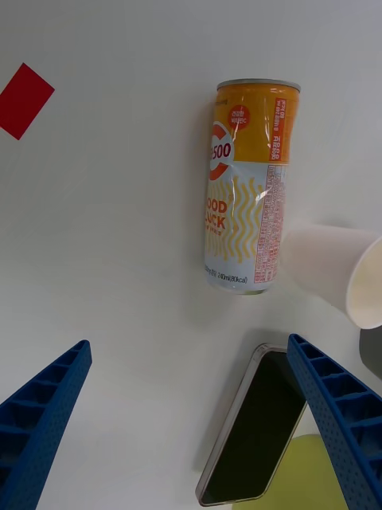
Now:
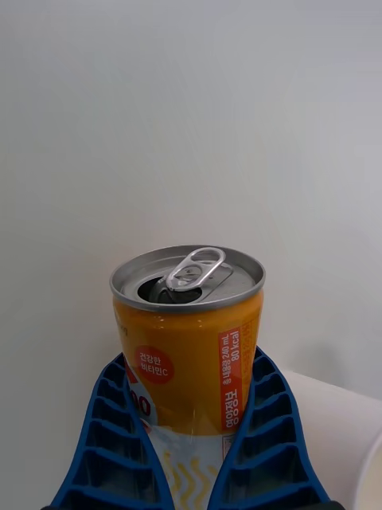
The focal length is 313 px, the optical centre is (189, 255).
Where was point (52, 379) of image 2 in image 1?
[178, 147]
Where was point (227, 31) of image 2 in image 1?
out of view
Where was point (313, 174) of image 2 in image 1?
out of view
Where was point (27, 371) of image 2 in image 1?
[167, 134]
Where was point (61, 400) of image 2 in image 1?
[179, 165]
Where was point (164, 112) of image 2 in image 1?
out of view
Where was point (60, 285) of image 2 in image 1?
[203, 83]
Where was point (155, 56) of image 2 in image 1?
out of view
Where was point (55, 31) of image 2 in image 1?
out of view
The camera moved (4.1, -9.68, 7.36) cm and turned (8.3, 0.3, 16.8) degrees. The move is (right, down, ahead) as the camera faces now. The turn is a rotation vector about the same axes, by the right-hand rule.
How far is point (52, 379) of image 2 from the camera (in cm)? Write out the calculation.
Same point in image 1: (178, 147)
Lens distortion: small
Corrected for the turn = (178, 147) rotated by (-8.3, -0.3, -16.8) degrees = (154, 203)
Parallax in y = 203 − 379 = -176 px
Pixels from centre = 203 − 255 = -52 px
Depth = (focal length × move down − pixels from centre × move ahead) / parallax = (313 × (-9.68) − (-52) × 7.36) / (-176) = (-3029.84 − (-382.72)) / (-176) = -2647.12 / (-176) = 15.0 cm
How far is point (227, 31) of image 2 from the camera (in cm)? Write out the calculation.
Same point in image 1: out of view, so can't triangulate
Depth by eye ≈ 18.7 cm
